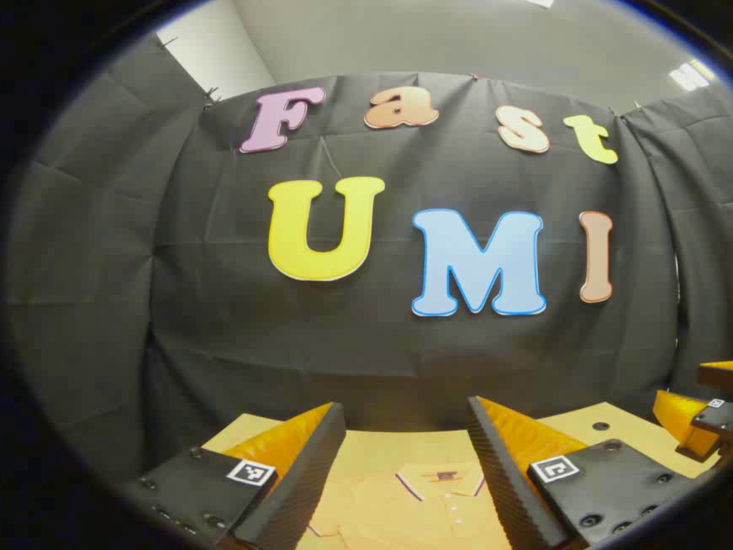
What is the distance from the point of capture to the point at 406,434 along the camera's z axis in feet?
1.974

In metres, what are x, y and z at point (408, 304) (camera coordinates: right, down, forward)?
(0.110, 0.088, 0.703)

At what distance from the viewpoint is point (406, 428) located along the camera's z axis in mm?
662

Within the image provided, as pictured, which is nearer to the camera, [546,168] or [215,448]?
[215,448]

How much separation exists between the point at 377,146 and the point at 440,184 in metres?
0.253

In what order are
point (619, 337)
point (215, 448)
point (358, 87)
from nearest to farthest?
point (215, 448)
point (619, 337)
point (358, 87)

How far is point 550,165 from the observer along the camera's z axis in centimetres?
65.2

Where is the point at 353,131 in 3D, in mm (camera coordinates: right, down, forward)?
(-61, -542, 783)

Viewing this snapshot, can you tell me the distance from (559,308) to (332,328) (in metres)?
0.663

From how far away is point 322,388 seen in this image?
0.709m

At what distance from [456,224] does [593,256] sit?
1.506ft

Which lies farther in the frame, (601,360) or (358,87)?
(358,87)

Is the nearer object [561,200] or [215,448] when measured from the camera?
[215,448]

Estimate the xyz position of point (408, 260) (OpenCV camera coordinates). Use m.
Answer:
(0.111, -0.045, 0.712)

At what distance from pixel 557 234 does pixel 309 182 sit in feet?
2.544

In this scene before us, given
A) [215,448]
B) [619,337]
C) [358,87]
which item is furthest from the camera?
[358,87]

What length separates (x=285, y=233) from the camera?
2.544 feet

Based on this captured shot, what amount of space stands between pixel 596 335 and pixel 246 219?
1210 mm

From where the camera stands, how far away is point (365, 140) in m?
0.774

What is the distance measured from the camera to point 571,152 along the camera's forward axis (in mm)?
639

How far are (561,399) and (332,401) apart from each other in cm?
72.4

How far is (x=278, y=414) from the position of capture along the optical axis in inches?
28.32

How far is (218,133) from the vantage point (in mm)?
868
